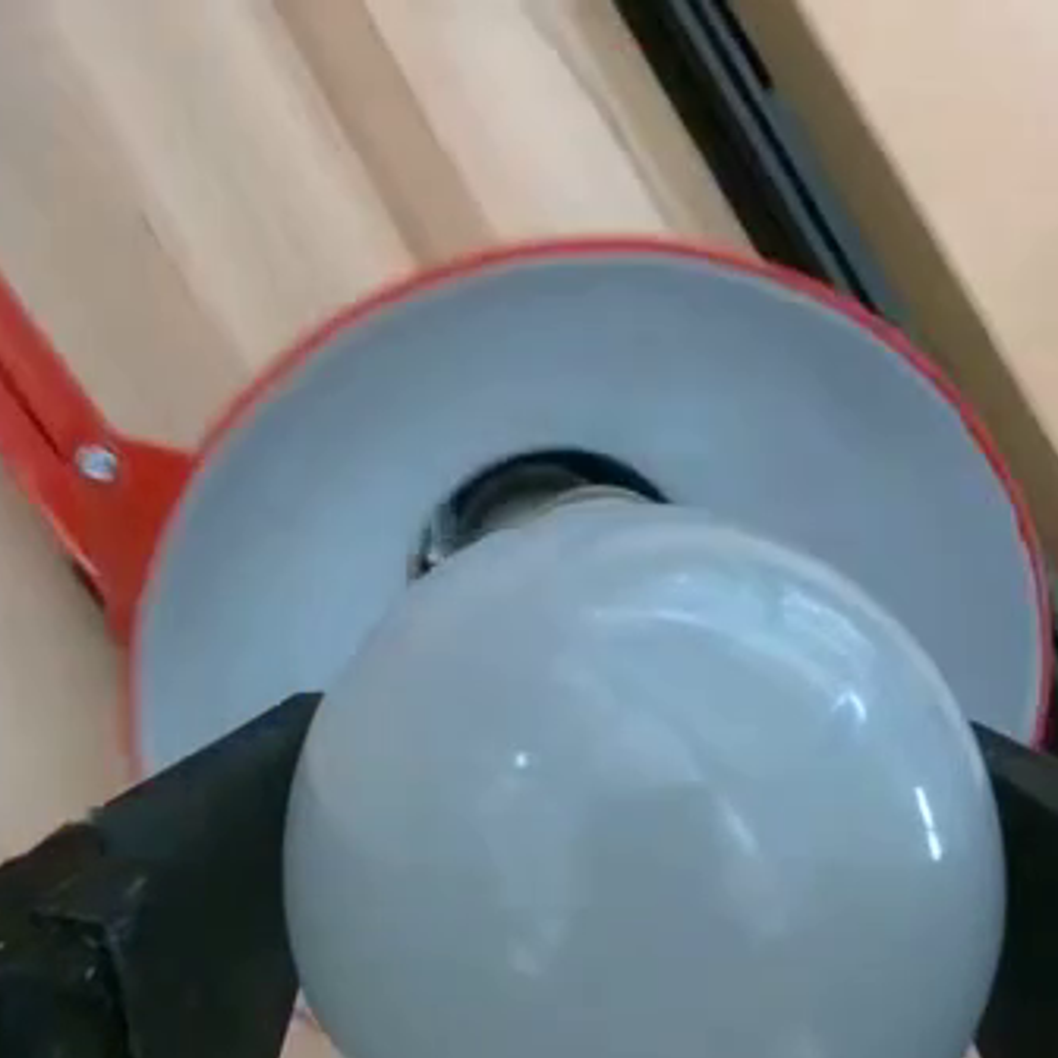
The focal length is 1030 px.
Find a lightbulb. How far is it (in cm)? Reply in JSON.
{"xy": [643, 854], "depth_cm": 7.2}
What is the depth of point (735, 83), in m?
0.349
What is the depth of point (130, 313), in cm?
24.3
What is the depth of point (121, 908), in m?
0.062
